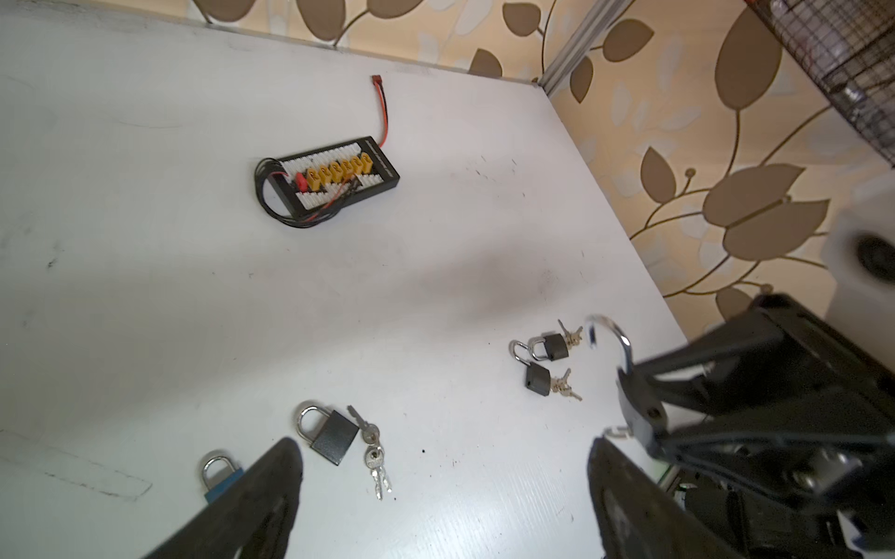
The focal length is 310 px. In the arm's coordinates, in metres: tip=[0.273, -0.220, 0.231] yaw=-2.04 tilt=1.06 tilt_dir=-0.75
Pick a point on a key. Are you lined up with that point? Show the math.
Key: at (368, 429)
Spot straight below the gripper: (327, 470)
Gap right in the image ≈ 0.030 m
Gap up in the image ≈ 0.031 m
Image right, in the arm's axes = (cos(yaw), sin(yaw)) = (cos(-2.04), sin(-2.04)) = (-0.452, -0.892)
Image up, in the arm's axes = (-sin(yaw), cos(yaw)) = (0.892, -0.452)
Move = gap right × image right + gap up × image up = 0.030 × (-0.452, -0.892) + 0.031 × (0.892, -0.452) = (0.014, -0.041) m
Target = tip + move = (0.273, -0.220) + (0.014, -0.041) = (0.287, -0.261) m
Length of the move = √(0.014² + (-0.041)²) = 0.043 m
Lined up (within 0.02 m)? 0.043 ≥ 0.02, so no
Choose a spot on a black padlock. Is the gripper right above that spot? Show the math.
Black padlock: at (333, 437)
Spot straight below the gripper: (327, 470)
Gap right in the image ≈ 0.000 m
Gap up in the image ≈ 0.022 m
Image right, in the arm's axes = (cos(yaw), sin(yaw)) = (cos(-2.04), sin(-2.04)) = (-0.452, -0.892)
Image up, in the arm's axes = (-sin(yaw), cos(yaw)) = (0.892, -0.452)
Move = gap right × image right + gap up × image up = 0.000 × (-0.452, -0.892) + 0.022 × (0.892, -0.452) = (0.020, -0.010) m
Target = tip + move = (0.273, -0.220) + (0.020, -0.010) = (0.293, -0.230) m
Length of the move = √(0.020² + (-0.010)²) = 0.022 m
Lined up (within 0.02 m)? 0.022 ≥ 0.02, so no
